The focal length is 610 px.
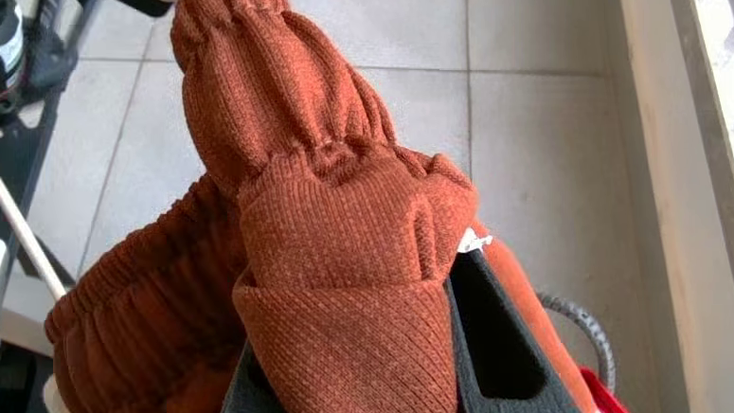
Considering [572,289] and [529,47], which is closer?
[572,289]

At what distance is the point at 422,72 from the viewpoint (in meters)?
1.135

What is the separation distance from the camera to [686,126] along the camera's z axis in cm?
84.1

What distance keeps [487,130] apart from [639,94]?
23.5 cm

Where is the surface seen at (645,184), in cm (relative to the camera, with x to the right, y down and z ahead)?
(40.7, -3.1, 93.8)

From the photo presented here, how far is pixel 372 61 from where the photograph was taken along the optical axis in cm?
115.3

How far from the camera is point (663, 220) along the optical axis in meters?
0.878

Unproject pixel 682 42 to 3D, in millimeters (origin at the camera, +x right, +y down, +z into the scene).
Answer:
(398, -207, 819)

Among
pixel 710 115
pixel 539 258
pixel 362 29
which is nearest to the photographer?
pixel 710 115

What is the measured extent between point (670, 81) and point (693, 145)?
138mm

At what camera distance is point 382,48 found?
3.826 ft

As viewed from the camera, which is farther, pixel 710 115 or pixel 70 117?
pixel 70 117

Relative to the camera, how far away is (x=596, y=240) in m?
0.953

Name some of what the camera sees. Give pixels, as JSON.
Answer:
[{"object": "garment", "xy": [318, 173]}]

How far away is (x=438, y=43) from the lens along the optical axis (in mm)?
1169

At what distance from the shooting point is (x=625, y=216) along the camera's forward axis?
38.10 inches

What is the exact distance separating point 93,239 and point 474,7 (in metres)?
0.810

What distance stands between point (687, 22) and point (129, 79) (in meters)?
0.915
